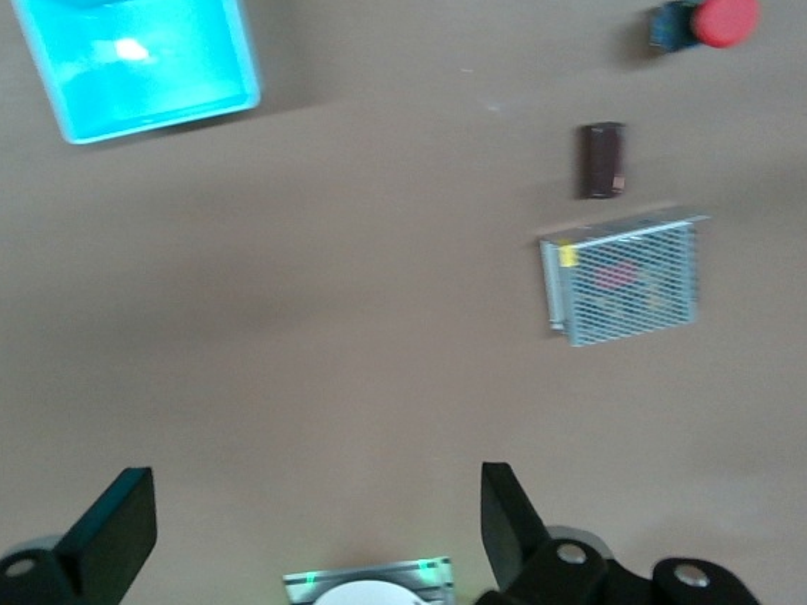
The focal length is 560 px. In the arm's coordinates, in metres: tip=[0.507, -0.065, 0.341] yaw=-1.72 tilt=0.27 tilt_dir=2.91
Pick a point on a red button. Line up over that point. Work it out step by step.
Red button: pixel (724, 20)
Spot straight below the gripper: (351, 201)
Offset right in the picture ≈ 0.258 m
Offset up in the picture ≈ 0.138 m
Picture right, in the arm's axes = (cos(yaw), sin(yaw)) = (cos(-1.72), sin(-1.72)) = (-0.149, -0.989)
Picture up, in the arm's axes = (-sin(yaw), cos(yaw)) = (0.989, -0.149)
Move = offset right · picture right + offset up · picture up = 0.258 · (-0.149, -0.989) + 0.138 · (0.989, -0.149) = (0.098, -0.276) m
Target = tip + move = (0.507, -0.065) + (0.098, -0.276) = (0.605, -0.341) m
Length of the move = √(0.098² + (-0.276)²) = 0.293 m
Lined up already (within 0.02 m)? 0.293 ≥ 0.02, so no
